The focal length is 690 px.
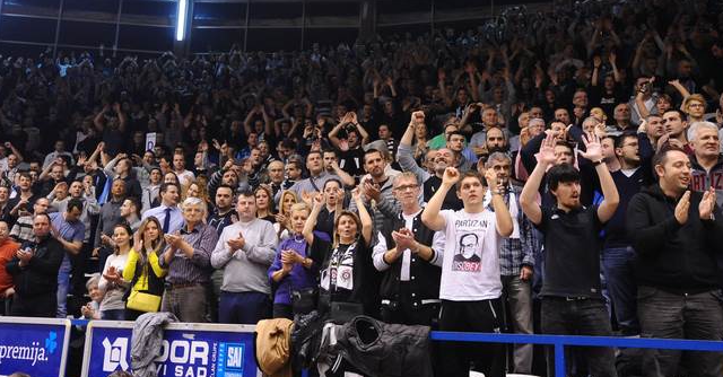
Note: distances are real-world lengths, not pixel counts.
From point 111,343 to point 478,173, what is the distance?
11.5 feet

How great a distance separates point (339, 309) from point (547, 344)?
1504mm

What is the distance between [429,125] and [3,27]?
1554 cm

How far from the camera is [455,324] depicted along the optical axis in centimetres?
461

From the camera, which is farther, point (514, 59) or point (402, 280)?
point (514, 59)

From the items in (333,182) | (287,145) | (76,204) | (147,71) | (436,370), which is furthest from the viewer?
(147,71)

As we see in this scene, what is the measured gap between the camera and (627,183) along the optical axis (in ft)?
17.0

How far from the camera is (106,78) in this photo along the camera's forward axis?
16.1 meters

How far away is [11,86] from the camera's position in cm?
1594

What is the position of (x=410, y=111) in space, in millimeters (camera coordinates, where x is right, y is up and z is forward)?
(752, 1191, 10675)

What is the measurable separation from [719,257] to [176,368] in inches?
161

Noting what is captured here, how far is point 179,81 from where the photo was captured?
1550 cm

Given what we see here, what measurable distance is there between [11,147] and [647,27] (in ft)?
37.2

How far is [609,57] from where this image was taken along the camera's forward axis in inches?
389

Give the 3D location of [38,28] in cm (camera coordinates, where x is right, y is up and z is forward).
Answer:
(-955, 473, 2026)

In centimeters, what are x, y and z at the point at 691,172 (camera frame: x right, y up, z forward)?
(233, 12, 496)

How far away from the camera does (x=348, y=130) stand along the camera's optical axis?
9803mm

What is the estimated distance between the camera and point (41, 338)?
21.2 ft

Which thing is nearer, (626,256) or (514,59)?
(626,256)

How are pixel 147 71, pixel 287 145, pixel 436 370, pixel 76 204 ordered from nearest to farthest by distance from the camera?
pixel 436 370
pixel 76 204
pixel 287 145
pixel 147 71

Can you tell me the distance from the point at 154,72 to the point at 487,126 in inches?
390

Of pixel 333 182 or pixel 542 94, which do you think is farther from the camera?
pixel 542 94

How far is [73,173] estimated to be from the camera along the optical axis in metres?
10.9
